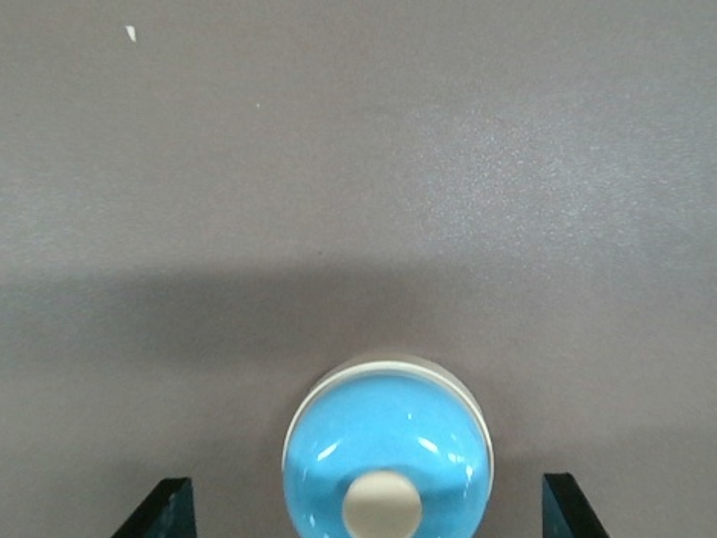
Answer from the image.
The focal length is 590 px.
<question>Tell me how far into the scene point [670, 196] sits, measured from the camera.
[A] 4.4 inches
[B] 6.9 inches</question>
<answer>[B] 6.9 inches</answer>
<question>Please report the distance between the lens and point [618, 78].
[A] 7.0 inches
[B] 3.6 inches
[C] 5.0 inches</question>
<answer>[A] 7.0 inches</answer>
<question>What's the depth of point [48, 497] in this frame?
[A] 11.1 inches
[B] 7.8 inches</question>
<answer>[B] 7.8 inches</answer>
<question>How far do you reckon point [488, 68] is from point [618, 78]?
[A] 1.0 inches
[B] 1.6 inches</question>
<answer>[B] 1.6 inches</answer>
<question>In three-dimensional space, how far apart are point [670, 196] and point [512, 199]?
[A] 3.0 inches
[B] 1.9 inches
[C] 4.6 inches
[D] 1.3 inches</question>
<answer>[B] 1.9 inches</answer>
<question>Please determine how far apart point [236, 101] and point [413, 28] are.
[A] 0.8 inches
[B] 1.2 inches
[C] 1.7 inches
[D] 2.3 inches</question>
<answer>[D] 2.3 inches</answer>
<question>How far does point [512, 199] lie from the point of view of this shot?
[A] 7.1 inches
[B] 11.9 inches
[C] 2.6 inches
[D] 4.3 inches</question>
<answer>[A] 7.1 inches</answer>
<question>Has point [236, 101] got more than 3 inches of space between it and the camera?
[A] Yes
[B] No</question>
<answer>[A] Yes</answer>
